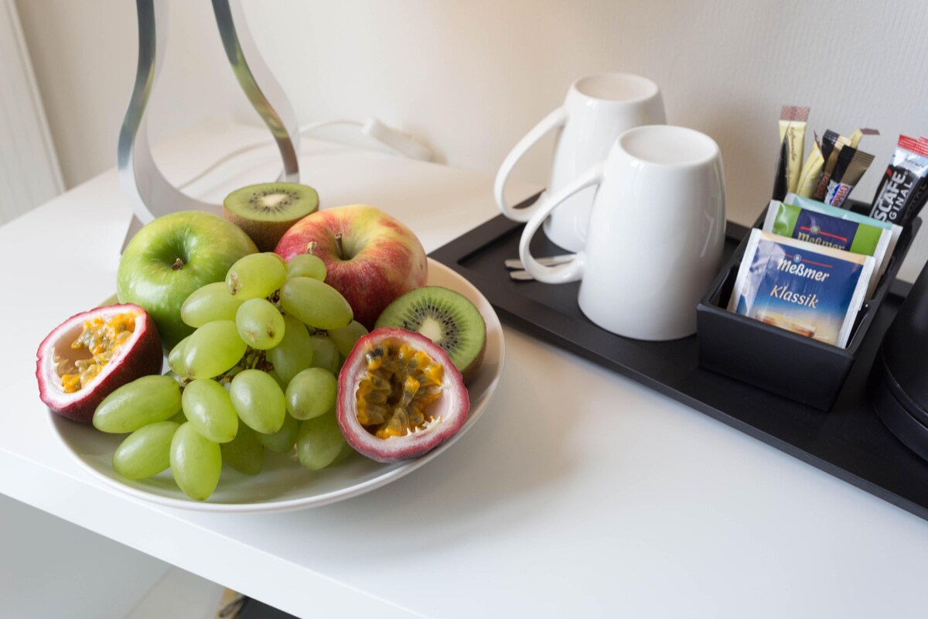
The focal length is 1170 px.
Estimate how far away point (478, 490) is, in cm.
59.2
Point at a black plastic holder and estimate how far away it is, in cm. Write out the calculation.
Location: (781, 345)
Edges: (700, 353), (872, 321)
Span in pixels = sqrt((872 - 700)^2 + (353 - 321)^2) = 175 px
Physical span ≈ 9.2 cm
Depth = focal length * physical span / span in pixels = 1170 * 9.2 / 175 = 61.5 cm
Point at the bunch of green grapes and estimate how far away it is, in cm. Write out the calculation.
Location: (240, 380)
Edges: (129, 478), (337, 292)
Span in pixels = sqrt((337 - 129)^2 + (478 - 292)^2) = 279 px
Physical span ≈ 13.6 cm
Depth = focal length * physical span / span in pixels = 1170 * 13.6 / 279 = 57.0 cm
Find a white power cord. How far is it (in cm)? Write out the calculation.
Location: (366, 129)
Edges: (179, 186), (428, 148)
Span in pixels = sqrt((428 - 179)^2 + (186 - 148)^2) = 252 px
Physical span ≈ 19.9 cm
Depth = focal length * physical span / span in pixels = 1170 * 19.9 / 252 = 92.4 cm
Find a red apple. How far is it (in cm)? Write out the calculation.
Location: (360, 256)
Edges: (297, 223), (423, 284)
Span in pixels = sqrt((423 - 297)^2 + (284 - 223)^2) = 140 px
Physical span ≈ 7.9 cm
Depth = focal length * physical span / span in pixels = 1170 * 7.9 / 140 = 66.0 cm
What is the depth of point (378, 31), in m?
0.891
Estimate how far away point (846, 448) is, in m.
0.596
